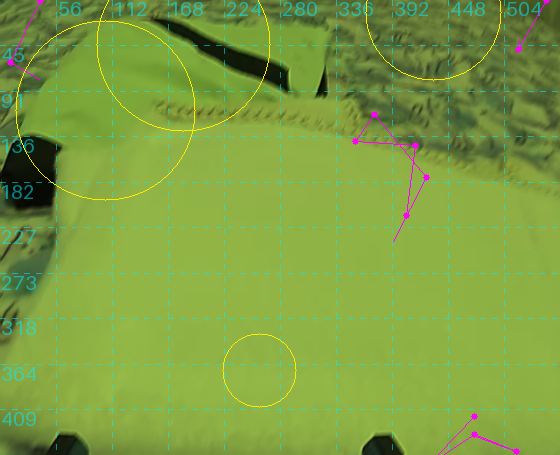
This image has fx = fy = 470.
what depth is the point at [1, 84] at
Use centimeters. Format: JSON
{"result_cm": 51.0}
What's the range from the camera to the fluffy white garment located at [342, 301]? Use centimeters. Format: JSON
{"result_cm": 25.6}
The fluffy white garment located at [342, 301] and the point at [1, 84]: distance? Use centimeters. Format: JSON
{"result_cm": 51.5}
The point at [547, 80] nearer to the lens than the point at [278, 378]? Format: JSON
{"result": false}
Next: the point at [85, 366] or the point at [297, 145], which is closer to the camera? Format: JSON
{"result": "point at [85, 366]"}
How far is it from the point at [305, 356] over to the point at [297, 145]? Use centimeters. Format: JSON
{"result_cm": 17.7}
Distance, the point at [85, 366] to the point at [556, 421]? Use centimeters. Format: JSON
{"result_cm": 25.0}
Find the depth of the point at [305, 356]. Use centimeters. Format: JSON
{"result_cm": 23.3}
